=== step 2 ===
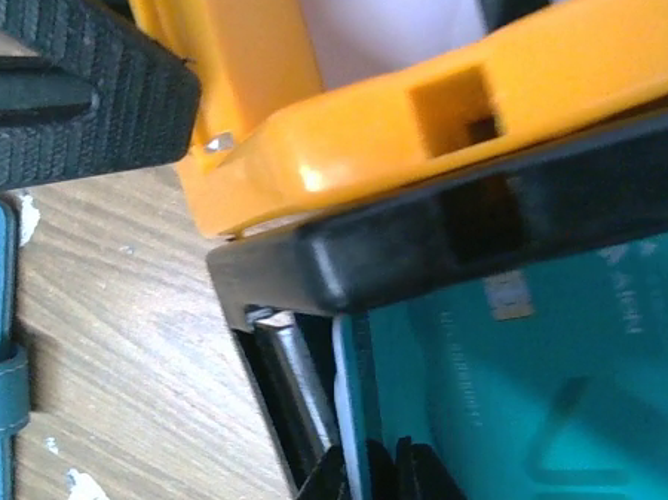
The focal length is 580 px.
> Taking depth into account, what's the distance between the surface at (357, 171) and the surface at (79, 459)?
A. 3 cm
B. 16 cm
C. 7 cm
B
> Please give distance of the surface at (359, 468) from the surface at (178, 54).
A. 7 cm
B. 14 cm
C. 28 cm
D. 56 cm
A
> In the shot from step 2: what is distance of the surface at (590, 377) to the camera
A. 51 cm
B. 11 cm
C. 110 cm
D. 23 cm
B
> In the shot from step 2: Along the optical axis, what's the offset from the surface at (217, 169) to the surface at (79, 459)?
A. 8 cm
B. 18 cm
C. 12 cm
A
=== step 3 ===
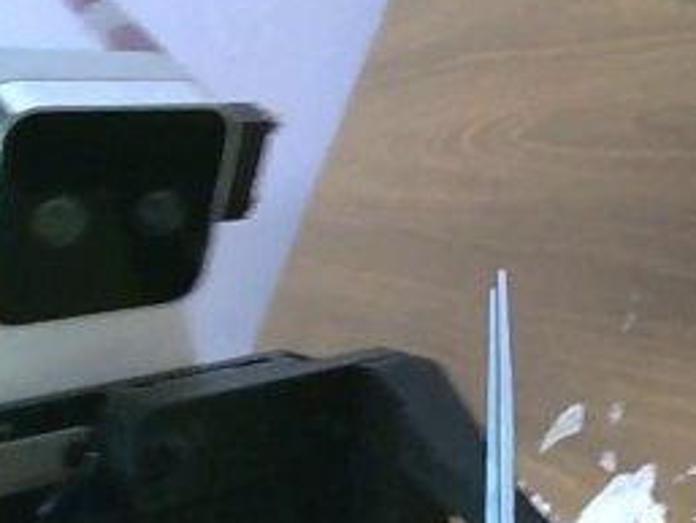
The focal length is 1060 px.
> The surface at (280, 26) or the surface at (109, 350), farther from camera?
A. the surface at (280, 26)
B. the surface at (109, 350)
A
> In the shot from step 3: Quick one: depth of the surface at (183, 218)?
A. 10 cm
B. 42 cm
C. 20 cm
C
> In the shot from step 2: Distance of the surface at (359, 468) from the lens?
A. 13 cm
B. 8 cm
B
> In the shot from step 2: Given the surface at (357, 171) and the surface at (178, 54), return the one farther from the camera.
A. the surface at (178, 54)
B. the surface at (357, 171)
A
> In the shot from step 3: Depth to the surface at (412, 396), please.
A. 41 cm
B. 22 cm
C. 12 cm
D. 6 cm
B
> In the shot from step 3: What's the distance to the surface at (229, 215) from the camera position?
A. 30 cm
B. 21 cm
B
